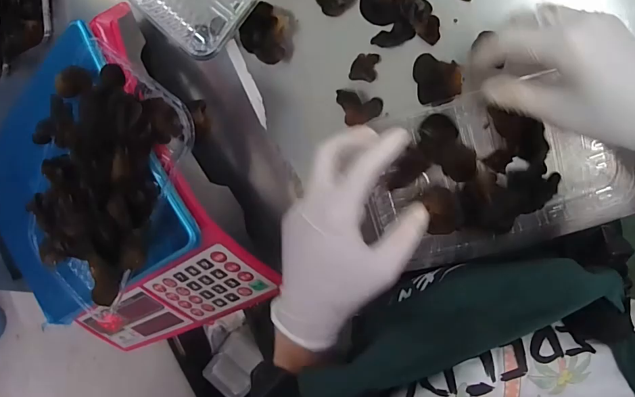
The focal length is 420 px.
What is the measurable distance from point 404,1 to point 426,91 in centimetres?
7.7

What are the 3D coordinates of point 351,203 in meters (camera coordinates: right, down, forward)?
(0.022, 0.004, 0.274)

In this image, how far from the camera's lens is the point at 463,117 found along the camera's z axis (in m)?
0.327

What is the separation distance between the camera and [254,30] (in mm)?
349

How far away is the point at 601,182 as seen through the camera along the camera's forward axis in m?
0.308

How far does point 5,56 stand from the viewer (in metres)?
0.444

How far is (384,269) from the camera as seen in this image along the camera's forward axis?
11.07 inches

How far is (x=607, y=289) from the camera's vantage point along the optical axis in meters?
0.213

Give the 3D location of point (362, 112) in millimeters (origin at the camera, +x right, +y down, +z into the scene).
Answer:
(38, -73, 346)

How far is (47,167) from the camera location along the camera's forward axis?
31.0 cm

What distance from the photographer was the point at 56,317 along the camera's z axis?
0.421 m

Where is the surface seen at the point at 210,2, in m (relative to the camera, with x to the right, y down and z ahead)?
(-0.098, -0.172, 0.334)

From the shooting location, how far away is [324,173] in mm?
287
